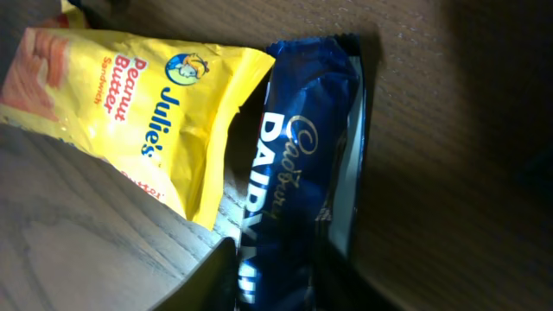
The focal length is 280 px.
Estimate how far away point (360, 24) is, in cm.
9.9
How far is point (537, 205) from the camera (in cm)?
8.8
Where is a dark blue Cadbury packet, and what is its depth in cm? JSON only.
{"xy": [314, 83], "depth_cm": 7.8}
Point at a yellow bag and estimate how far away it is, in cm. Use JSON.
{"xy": [136, 98], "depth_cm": 9.5}
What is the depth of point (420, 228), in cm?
9.8
